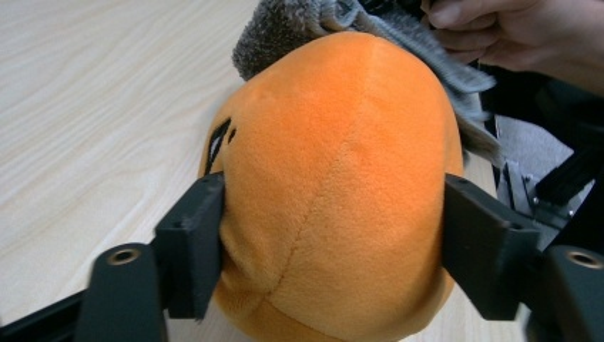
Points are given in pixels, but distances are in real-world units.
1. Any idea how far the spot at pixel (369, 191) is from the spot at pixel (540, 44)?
22 centimetres
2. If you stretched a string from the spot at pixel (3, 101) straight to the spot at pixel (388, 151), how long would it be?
27 centimetres
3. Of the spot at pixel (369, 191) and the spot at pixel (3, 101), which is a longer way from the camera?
the spot at pixel (3, 101)
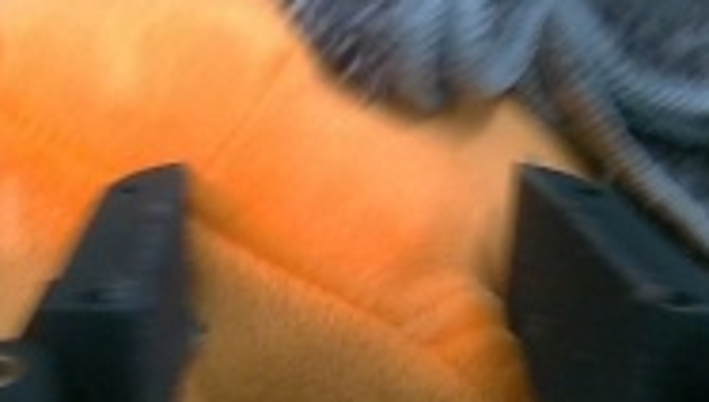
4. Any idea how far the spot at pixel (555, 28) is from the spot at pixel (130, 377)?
10 centimetres
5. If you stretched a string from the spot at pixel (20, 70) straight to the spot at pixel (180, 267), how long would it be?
3 centimetres
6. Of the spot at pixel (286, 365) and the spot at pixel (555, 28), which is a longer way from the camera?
the spot at pixel (555, 28)
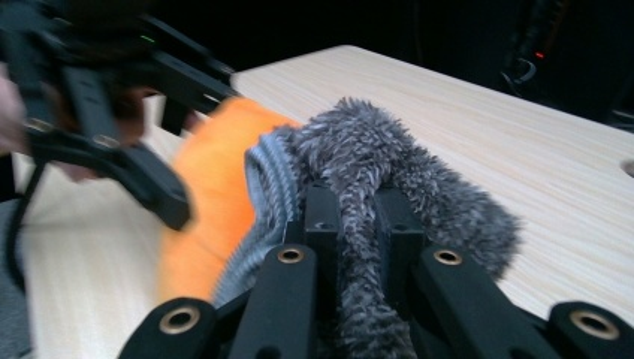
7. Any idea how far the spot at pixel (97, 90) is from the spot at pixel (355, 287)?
15 centimetres
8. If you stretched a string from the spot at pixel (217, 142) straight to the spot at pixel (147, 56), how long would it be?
8 centimetres
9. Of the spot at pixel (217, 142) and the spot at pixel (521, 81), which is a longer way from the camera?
the spot at pixel (521, 81)
